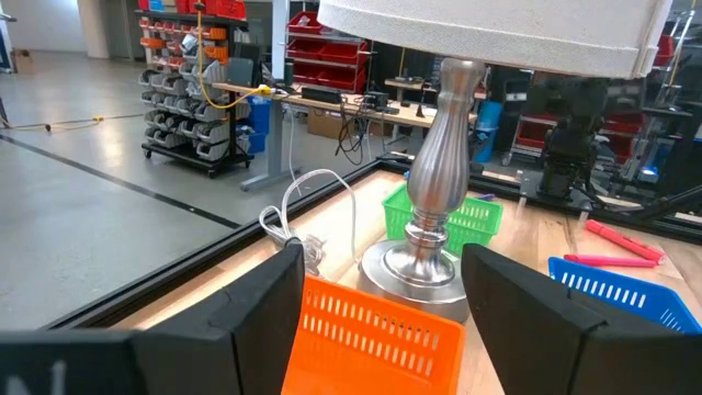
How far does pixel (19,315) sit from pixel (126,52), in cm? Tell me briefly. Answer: The distance separating pixel (126,52) and pixel (19,315) is roughly 498 centimetres.
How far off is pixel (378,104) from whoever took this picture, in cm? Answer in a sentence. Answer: From the look of it, pixel (378,104) is 218 centimetres from the camera.
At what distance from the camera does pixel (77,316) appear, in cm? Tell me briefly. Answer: The camera sees pixel (77,316) at a depth of 30 centimetres.
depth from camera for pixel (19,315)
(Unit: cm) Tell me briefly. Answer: The depth of pixel (19,315) is 125 centimetres.
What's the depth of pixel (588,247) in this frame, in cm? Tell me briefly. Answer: The camera sees pixel (588,247) at a depth of 55 centimetres.
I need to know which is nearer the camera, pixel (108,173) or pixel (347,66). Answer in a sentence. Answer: In the comparison between pixel (108,173) and pixel (347,66), the closer to the camera is pixel (108,173).
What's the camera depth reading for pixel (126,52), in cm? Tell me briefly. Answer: Pixel (126,52) appears at a camera distance of 501 centimetres.
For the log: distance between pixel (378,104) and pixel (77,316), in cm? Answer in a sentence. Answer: The vector from pixel (378,104) to pixel (77,316) has a length of 205 centimetres.
